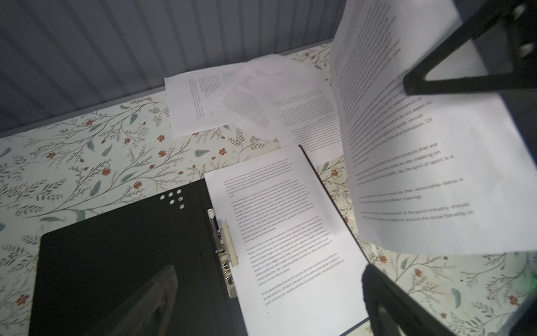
**Question:** Find the left/right offset of the folder at [116, 247] relative to the tips of the gripper.
**Answer:** 24.8 cm to the left

**Question:** From the tips of the fingers, how far forward along the approach axis is the folder at [116, 247]?
**Answer:** 16.4 cm

